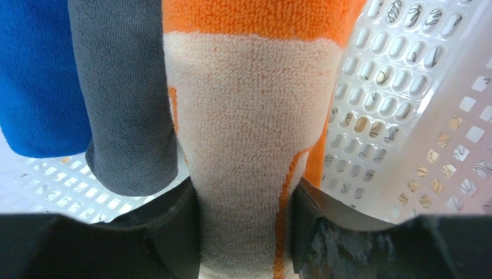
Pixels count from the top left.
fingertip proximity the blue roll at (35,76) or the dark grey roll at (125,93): dark grey roll
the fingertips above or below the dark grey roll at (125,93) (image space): below
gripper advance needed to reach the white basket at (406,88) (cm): 3
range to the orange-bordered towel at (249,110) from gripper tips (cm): 7
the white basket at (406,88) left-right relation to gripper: right
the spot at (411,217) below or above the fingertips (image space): below
